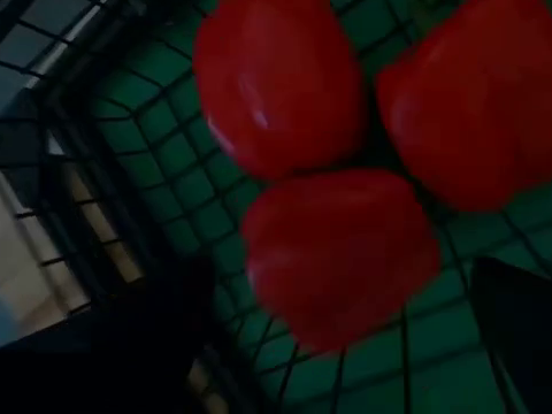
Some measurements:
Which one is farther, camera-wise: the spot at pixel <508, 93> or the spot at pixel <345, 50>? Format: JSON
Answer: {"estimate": "spot at pixel <345, 50>"}
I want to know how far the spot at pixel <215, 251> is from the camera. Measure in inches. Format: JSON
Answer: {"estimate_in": 9.5}
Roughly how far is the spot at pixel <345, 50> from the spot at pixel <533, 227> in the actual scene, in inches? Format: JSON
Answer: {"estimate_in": 5.0}
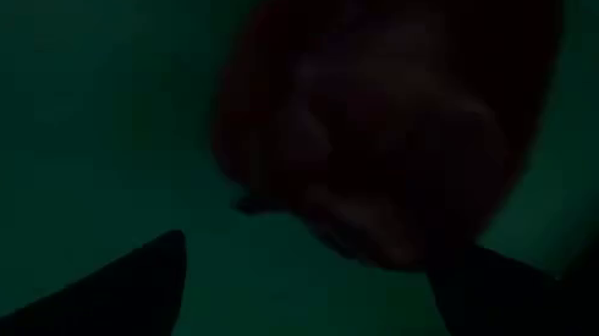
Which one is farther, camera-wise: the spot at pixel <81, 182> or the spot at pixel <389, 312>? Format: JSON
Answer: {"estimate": "spot at pixel <389, 312>"}
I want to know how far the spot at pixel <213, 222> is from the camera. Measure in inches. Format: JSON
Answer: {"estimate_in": 6.1}
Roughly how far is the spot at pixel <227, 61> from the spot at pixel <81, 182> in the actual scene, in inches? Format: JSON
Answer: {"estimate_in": 2.9}
